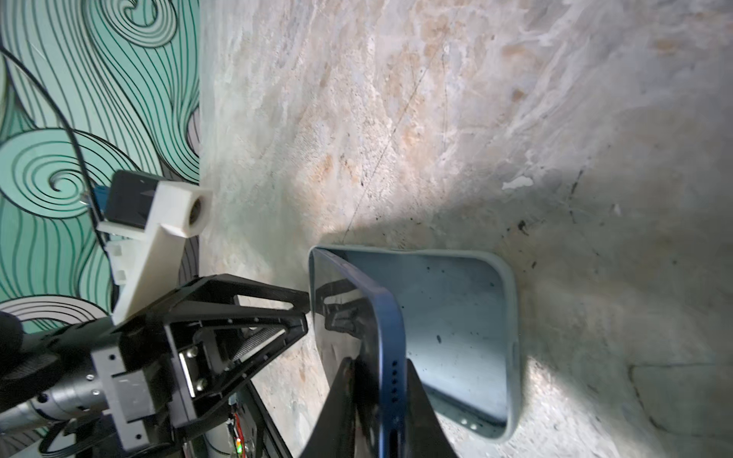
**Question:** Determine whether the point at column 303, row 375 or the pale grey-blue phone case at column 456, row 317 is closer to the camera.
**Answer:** The pale grey-blue phone case at column 456, row 317.

